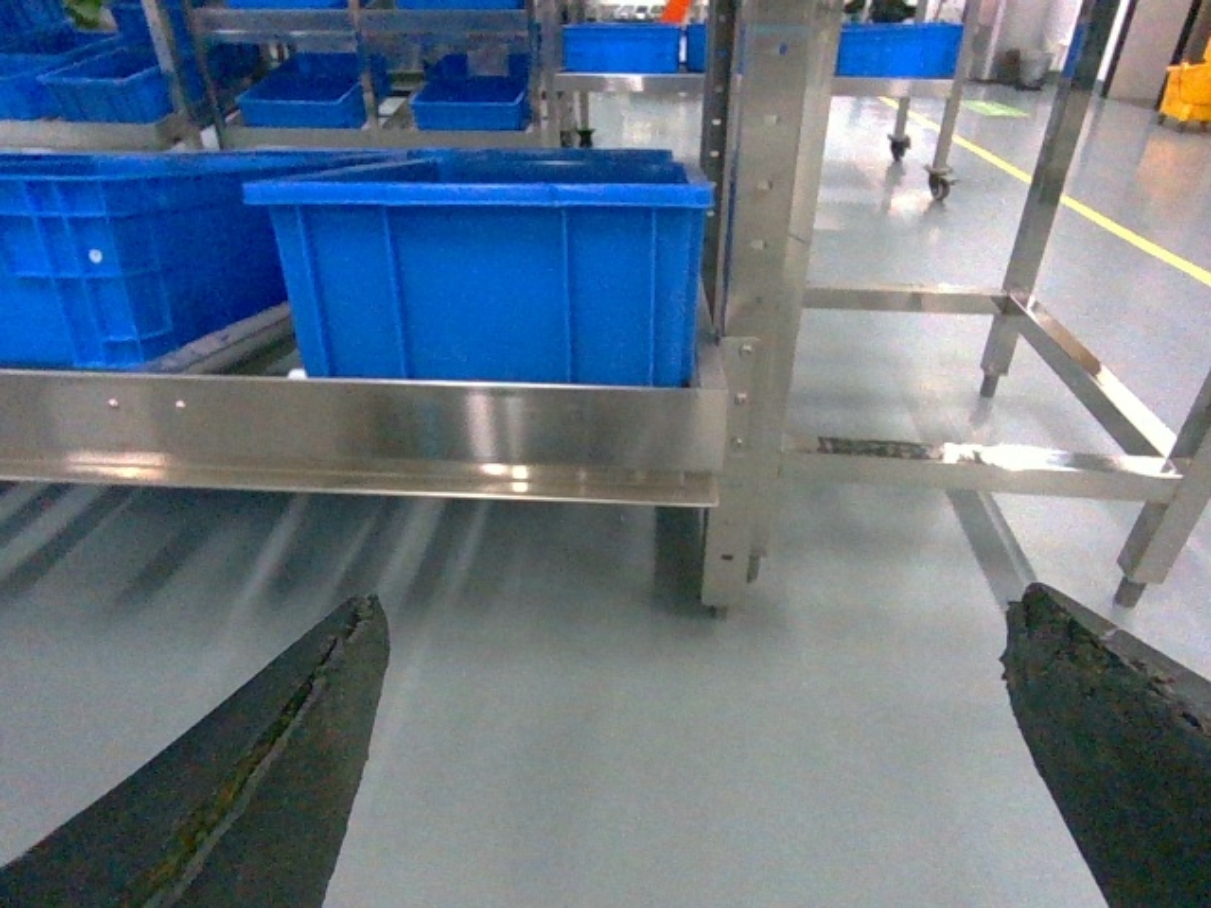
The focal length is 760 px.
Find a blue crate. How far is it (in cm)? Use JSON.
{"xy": [456, 265], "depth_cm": 58.4}
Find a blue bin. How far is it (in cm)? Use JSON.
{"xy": [133, 254], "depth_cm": 64.4}
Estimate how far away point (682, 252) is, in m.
0.582
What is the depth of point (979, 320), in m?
1.678
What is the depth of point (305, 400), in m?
0.605
